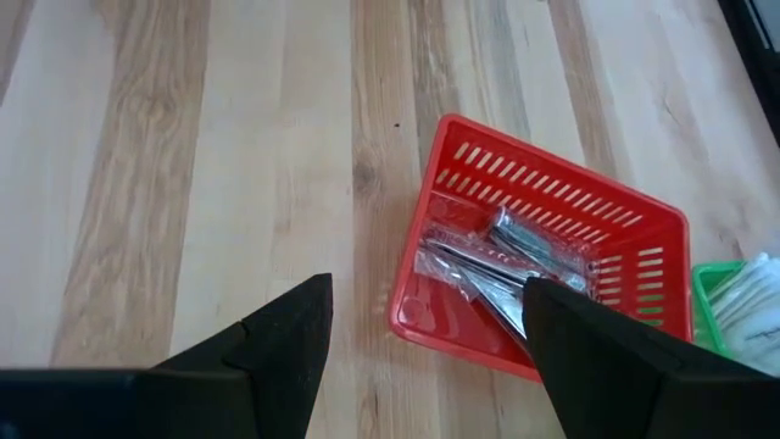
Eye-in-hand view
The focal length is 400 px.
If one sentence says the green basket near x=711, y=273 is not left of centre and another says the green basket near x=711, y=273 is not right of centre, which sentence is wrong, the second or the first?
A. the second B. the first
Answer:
A. the second
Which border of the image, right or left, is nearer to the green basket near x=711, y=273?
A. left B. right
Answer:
B. right
